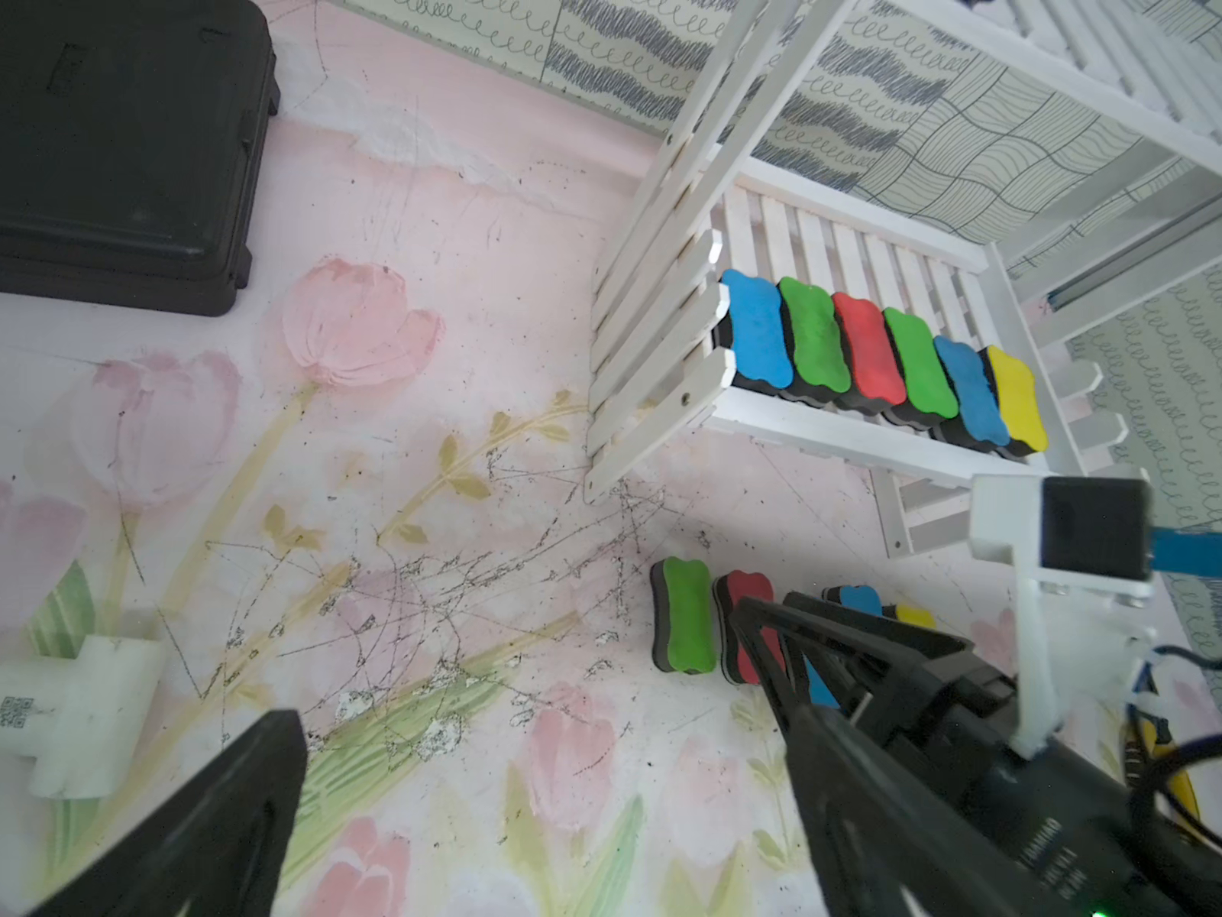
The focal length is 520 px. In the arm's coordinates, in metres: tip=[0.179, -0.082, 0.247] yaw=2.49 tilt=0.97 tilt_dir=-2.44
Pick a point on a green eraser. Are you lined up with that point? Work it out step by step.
Green eraser: pixel (684, 615)
Where the gripper would land if it went straight down: (426, 731)
Error right in the image ≈ 0.163 m
Error up in the image ≈ 0.064 m
Image right, in the arm's axes = (cos(yaw), sin(yaw)) = (cos(2.49), sin(2.49)) = (-0.795, 0.606)
Image up, in the arm's axes = (-sin(yaw), cos(yaw)) = (-0.606, -0.795)
Move = error right × image right + error up × image up = 0.163 × (-0.795, 0.606) + 0.064 × (-0.606, -0.795) = (-0.168, 0.048) m
Target = tip + move = (0.179, -0.082) + (-0.168, 0.048) = (0.011, -0.034) m
Distance to move = √((-0.168)² + 0.048²) = 0.175 m
Lined up (within 0.02 m)? 0.175 ≥ 0.02, so no
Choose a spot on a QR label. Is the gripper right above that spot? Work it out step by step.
QR label: pixel (15, 713)
Where the gripper would land if it went straight down: (426, 731)
Error right in the image ≈ -0.175 m
Error up in the image ≈ 0.009 m
Image right, in the arm's axes = (cos(yaw), sin(yaw)) = (cos(2.49), sin(2.49)) = (-0.795, 0.606)
Image up, in the arm's axes = (-sin(yaw), cos(yaw)) = (-0.606, -0.795)
Move = error right × image right + error up × image up = -0.175 × (-0.795, 0.606) + 0.009 × (-0.606, -0.795) = (0.134, -0.113) m
Target = tip + move = (0.179, -0.082) + (0.134, -0.113) = (0.313, -0.195) m
Distance to move = √(0.134² + (-0.113)²) = 0.175 m
Lined up (within 0.02 m)? 0.175 ≥ 0.02, so no
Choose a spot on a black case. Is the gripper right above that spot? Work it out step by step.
Black case: pixel (46, 152)
Where the gripper would land if it went straight down: (426, 731)
Error right in the image ≈ -0.243 m
Error up in the image ≈ 0.272 m
Image right, in the arm's axes = (cos(yaw), sin(yaw)) = (cos(2.49), sin(2.49)) = (-0.795, 0.606)
Image up, in the arm's axes = (-sin(yaw), cos(yaw)) = (-0.606, -0.795)
Move = error right × image right + error up × image up = -0.243 × (-0.795, 0.606) + 0.272 × (-0.606, -0.795) = (0.028, -0.363) m
Target = tip + move = (0.179, -0.082) + (0.028, -0.363) = (0.207, -0.445) m
Distance to move = √(0.028² + (-0.363)²) = 0.364 m
Lined up (within 0.02 m)? 0.364 ≥ 0.02, so no
